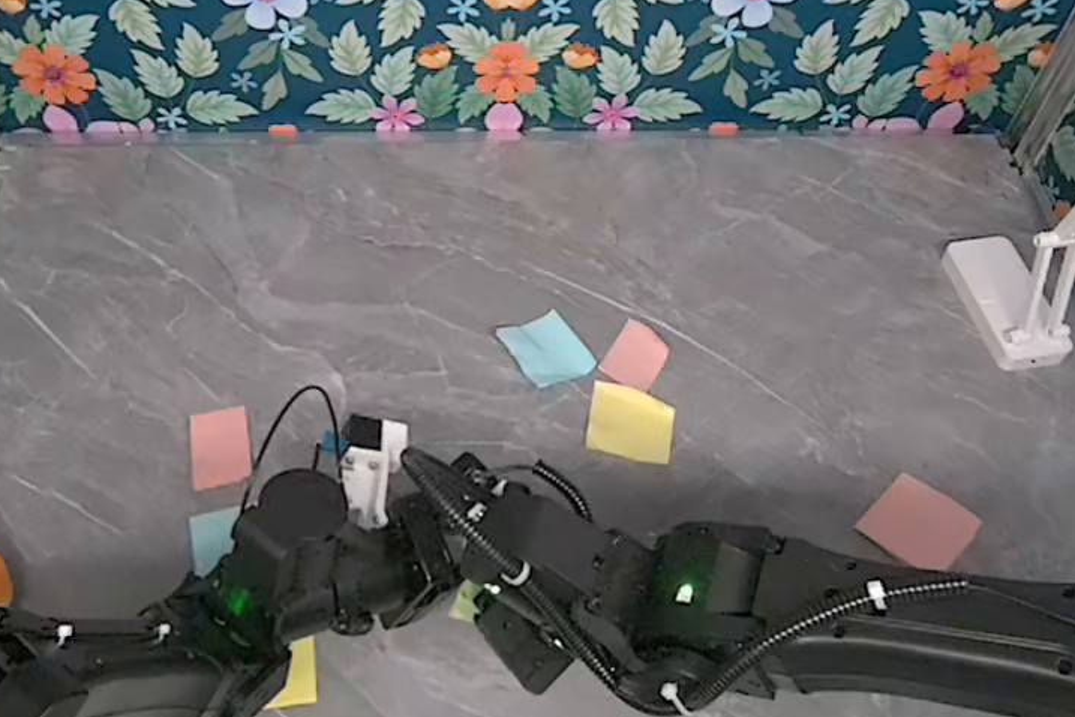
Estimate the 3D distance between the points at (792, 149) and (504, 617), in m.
0.721
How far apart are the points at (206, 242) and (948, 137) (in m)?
0.840
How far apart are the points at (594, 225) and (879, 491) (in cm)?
37.8
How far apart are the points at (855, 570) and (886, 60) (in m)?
0.798
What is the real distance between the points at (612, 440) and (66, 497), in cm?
48.6
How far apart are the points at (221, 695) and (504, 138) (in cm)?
74.2
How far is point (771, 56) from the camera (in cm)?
118.7
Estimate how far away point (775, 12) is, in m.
1.143
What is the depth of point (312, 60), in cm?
118.3
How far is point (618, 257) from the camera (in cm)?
112.6
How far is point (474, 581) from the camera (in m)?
0.602
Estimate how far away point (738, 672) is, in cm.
51.9
